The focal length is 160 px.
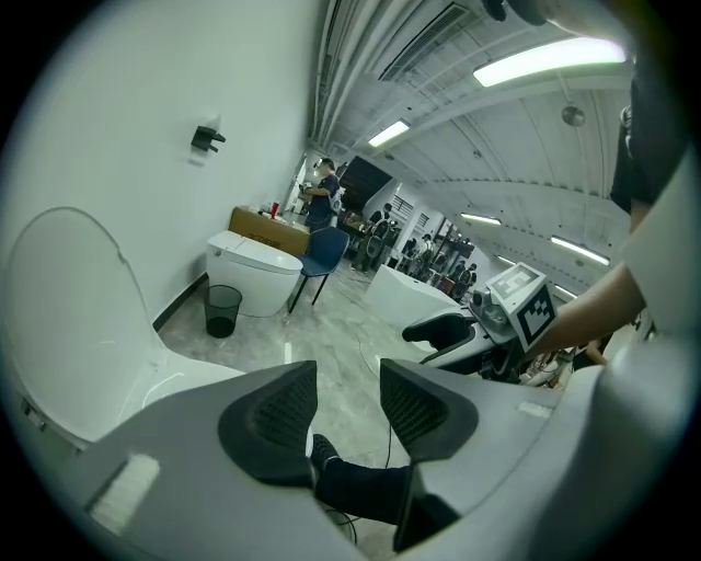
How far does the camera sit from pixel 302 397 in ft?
0.31

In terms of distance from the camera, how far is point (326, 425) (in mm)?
688

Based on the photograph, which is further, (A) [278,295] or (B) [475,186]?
(B) [475,186]

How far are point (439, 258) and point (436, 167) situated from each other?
96.27 inches

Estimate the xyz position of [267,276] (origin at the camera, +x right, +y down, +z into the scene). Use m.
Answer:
(-0.562, -0.015, 1.042)

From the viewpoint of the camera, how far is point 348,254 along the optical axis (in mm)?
4272

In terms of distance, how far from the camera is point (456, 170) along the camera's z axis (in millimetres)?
2733

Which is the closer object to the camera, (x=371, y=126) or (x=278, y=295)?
(x=278, y=295)

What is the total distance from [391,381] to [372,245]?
3.97 meters

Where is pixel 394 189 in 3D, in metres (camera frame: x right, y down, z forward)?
(1.233, -2.566, 4.305)

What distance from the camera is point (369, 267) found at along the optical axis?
4335mm

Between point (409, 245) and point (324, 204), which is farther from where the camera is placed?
point (409, 245)

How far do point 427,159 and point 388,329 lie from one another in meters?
3.50

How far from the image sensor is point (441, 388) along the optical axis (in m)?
0.06

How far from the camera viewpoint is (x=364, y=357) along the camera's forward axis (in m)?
1.31

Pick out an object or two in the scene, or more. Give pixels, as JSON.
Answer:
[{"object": "lid", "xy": [66, 319]}]

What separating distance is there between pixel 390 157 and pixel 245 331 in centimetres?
393.3

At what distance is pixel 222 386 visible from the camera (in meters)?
0.06
